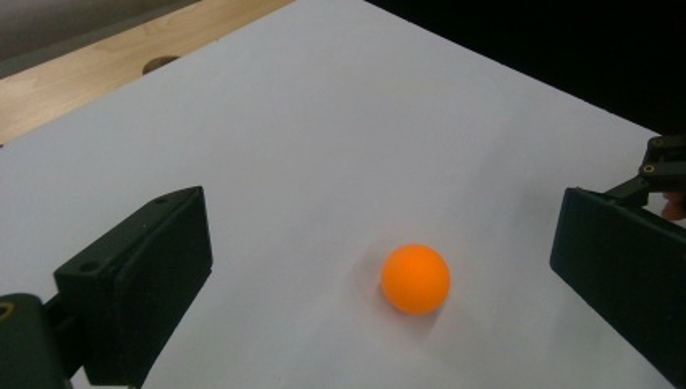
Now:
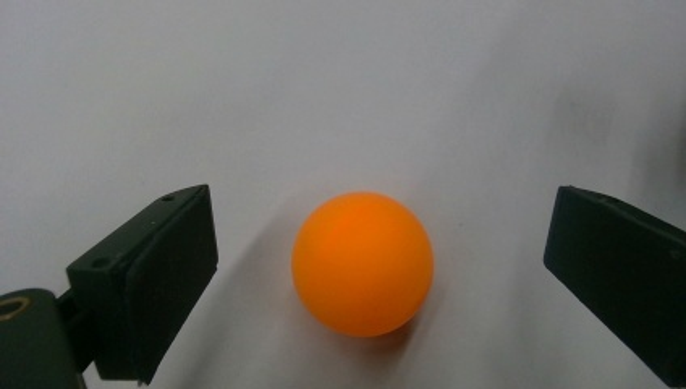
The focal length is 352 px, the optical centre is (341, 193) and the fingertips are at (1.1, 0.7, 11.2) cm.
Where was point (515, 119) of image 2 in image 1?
[500, 205]
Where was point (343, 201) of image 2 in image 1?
[408, 248]
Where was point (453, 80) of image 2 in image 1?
[462, 177]
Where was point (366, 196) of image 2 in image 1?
[418, 246]
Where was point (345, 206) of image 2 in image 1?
[409, 250]
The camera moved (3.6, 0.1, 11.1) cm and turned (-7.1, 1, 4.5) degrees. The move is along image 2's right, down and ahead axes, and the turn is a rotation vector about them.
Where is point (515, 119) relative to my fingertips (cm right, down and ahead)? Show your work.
Match in image 1: (500, 205)
Lens distortion: small
Corrected for the turn = (500, 205) rotated by (7.1, -1, -4.5) degrees = (492, 149)
Disparity in y = 149 - 119 = 30 px
Pixels from centre = 149 - 193 = -44 px
Depth = (focal length · move down - pixels from centre · move ahead) / disparity = (352 · 0.1 - (-44) · 11.1) / 30 = (35.2 - (-488.4)) / 30 = 523.6 / 30 = 17.5 cm
Right of the camera = (x - centre x) · depth / focal length = (515 - 341) · 17.5 / 352 = 8.7 cm
Down from the camera = (y - centre y) · depth / focal length = (119 - 193) · 17.5 / 352 = -3.7 cm
Offset = (right, down, depth) - fingertips = (8.7, -3.7, 17.5) - (1.1, 0.7, 11.2) = (7.6, -4.4, 6.3) cm
If I closed now, would that point be between the fingertips? no
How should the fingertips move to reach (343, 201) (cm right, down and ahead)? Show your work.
Match in image 1: (408, 248)
Lens distortion: small
Corrected for the turn = (408, 248) rotated by (7.1, -1, -4.5) degrees = (403, 199)
Disparity in x = 403 - 343 = 60 px
Pixels from centre = 403 - 341 = 62 px
Depth = (focal length · move right - pixels from centre · move ahead) / disparity = (352 · 3.6 - 62 · 11.1) / 60 = (1267.2 - 688.2) / 60 = 579 / 60 = 9.7 cm
Right of the camera = (x - centre x) · depth / focal length = (343 - 341) · 9.7 / 352 = 0.1 cm
Down from the camera = (y - centre y) · depth / focal length = (201 - 193) · 9.7 / 352 = 0.2 cm
Offset = (right, down, depth) - fingertips = (0.1, 0.2, 9.7) - (1.1, 0.7, 11.2) = (-1.0, -0.5, -1.5) cm
If I closed now, would that point be between the fingertips? yes
